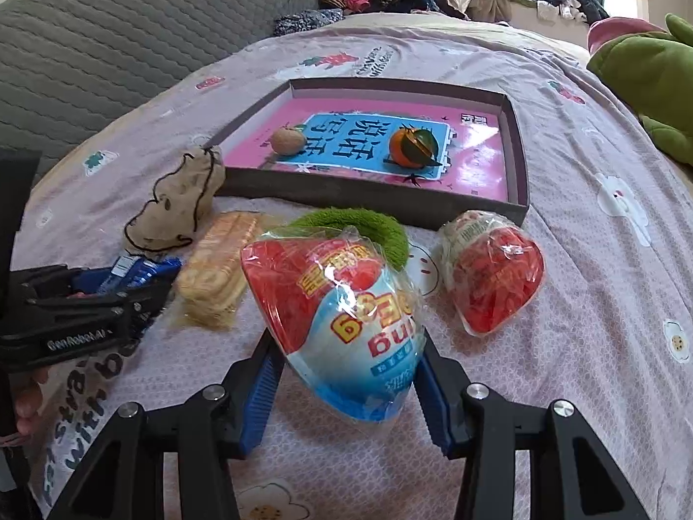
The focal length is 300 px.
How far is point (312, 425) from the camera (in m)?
0.12
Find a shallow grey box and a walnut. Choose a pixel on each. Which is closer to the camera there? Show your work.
Shallow grey box: pixel (375, 193), depth ≈ 20.3 cm
Walnut: pixel (288, 139), depth ≈ 27.4 cm
Depths: 20.3 < 27.4
Closer to the camera: shallow grey box
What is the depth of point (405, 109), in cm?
33.0
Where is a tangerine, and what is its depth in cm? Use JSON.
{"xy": [412, 146], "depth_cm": 22.6}
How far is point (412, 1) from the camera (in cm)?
130.0
